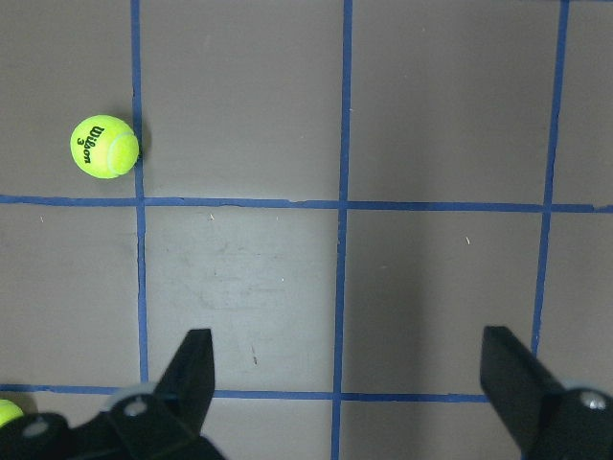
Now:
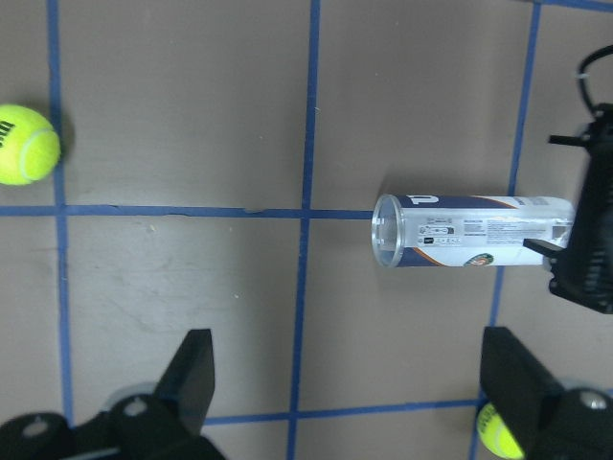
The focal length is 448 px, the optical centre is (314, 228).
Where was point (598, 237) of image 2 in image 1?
moved
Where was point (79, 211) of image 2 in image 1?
[154, 202]
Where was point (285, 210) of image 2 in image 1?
[325, 201]
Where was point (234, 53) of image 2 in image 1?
[278, 66]
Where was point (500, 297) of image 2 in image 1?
[545, 289]
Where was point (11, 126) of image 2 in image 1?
[102, 130]
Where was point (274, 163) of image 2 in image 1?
[314, 159]
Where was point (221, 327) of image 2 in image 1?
[270, 306]
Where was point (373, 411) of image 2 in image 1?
[414, 398]
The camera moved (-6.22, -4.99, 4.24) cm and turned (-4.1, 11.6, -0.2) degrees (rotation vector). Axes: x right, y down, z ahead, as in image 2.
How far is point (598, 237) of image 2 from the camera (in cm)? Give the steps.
In image 1: it moved, so can't triangulate
Depth by eye: about 29.6 cm
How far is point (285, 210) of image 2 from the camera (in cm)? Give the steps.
In image 1: (325, 201)
Lens distortion: small
Without the rotation = (325, 201) rotated by (4.1, -11.6, 0.2) degrees = (233, 168)
Parallax in x = 233 - 285 = -52 px
Pixels from centre = 233 - 314 = -81 px
Depth = (focal length * move right - pixels from centre * move ahead) / parallax = (448 * (-6.22) - (-81) * 4.24) / (-52) = (-2786.56 - (-343.44)) / (-52) = -2443.12 / (-52) = 47.0 cm
